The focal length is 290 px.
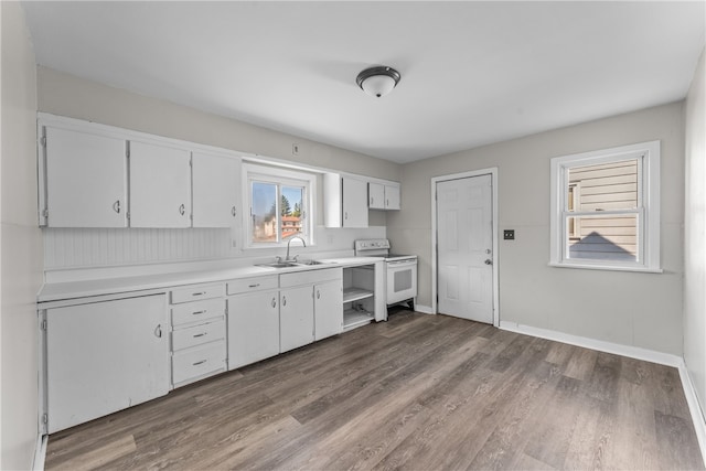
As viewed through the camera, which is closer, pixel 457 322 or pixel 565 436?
pixel 565 436

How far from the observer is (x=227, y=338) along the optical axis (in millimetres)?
2609

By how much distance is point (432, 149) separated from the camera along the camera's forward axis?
13.7ft

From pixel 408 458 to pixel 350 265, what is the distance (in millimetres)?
2218

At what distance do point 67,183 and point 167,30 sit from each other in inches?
50.7

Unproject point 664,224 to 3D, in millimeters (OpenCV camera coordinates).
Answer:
(2913, -103, 2750)

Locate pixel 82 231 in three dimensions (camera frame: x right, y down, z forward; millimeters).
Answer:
(-2138, -35, 2322)

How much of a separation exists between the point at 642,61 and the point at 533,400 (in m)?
2.57

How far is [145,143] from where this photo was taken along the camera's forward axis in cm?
241

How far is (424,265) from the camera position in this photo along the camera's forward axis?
4.68m

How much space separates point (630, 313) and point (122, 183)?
4.77 meters

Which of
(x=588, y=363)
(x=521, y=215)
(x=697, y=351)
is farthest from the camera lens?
(x=521, y=215)

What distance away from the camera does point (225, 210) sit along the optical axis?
9.54ft

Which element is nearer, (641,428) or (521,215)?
(641,428)

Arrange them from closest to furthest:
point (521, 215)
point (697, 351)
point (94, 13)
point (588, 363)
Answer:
point (94, 13) → point (697, 351) → point (588, 363) → point (521, 215)

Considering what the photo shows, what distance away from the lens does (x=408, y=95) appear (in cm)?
258

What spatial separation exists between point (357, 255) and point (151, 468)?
3353mm

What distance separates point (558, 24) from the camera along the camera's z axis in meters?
1.71

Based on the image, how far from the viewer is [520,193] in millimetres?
3674

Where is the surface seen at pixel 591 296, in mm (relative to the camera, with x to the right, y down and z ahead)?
(2572, 653, 3168)

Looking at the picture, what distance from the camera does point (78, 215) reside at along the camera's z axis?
2.12m

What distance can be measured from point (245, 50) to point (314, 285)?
7.43 feet

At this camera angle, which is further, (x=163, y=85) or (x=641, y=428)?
(x=163, y=85)
